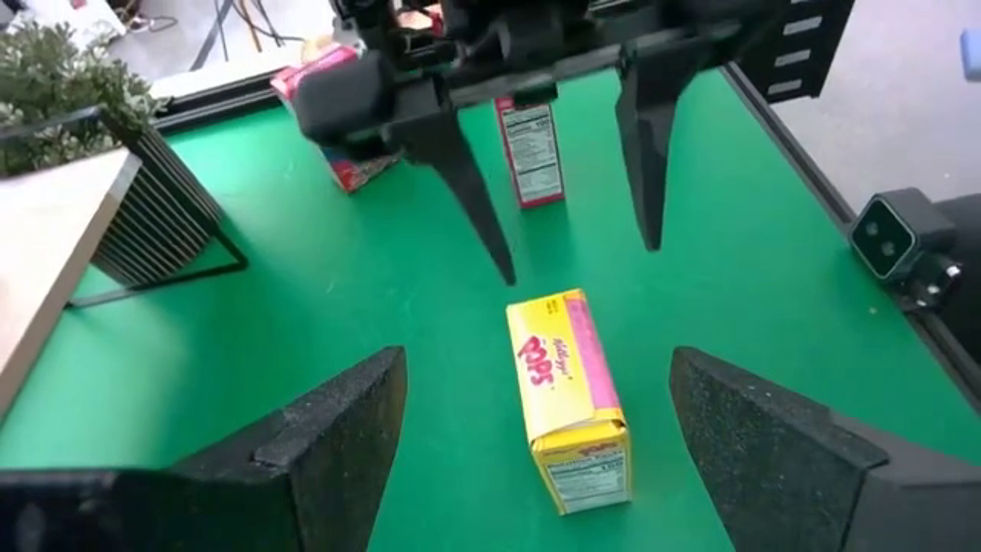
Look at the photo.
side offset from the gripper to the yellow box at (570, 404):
Right by 2.0cm.
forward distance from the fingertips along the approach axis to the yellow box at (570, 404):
7.6cm.
